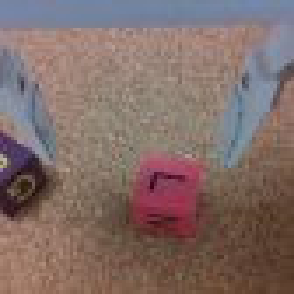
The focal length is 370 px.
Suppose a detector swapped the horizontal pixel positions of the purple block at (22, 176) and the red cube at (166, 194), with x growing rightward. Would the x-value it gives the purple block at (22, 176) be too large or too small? too large
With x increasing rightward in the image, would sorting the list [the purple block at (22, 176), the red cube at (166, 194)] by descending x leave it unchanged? no
